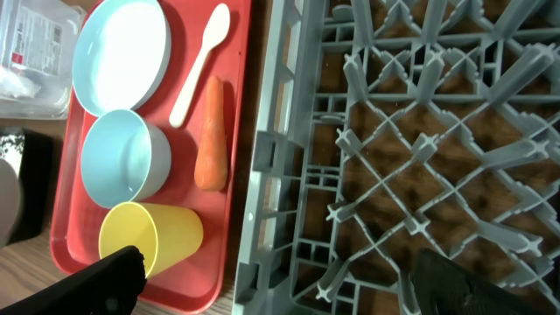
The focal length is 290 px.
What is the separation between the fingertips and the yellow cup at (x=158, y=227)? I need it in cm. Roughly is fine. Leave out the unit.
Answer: 19
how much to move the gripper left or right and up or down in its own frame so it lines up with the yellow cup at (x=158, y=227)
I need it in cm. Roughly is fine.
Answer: 11 left, 9 down
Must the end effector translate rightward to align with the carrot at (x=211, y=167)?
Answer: No
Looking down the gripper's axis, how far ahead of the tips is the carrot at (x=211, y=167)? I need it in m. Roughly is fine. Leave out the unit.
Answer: 0.19
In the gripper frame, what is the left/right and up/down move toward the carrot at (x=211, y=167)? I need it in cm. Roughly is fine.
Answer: 7 left, 6 down
